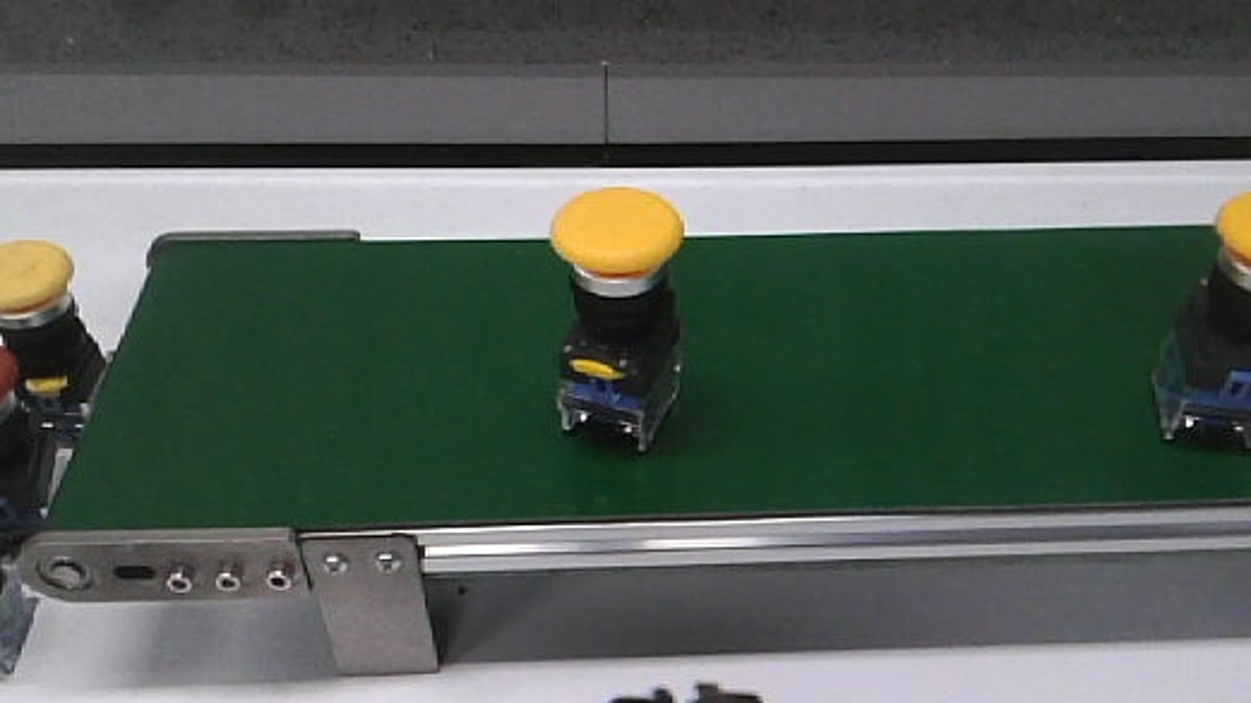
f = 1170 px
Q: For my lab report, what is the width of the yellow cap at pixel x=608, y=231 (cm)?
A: around 3.7 cm
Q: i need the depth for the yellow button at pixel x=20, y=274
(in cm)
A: around 42.4 cm
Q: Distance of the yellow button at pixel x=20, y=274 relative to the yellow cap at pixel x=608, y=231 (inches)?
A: around 9.2 in
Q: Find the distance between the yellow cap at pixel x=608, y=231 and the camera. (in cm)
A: around 33.5 cm
